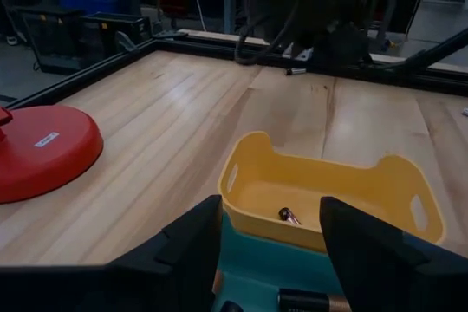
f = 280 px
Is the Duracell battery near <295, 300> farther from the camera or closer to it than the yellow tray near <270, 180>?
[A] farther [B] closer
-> [B]
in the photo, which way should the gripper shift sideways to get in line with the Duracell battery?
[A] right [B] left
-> [A]
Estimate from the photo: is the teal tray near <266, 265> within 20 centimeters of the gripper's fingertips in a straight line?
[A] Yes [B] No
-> [A]
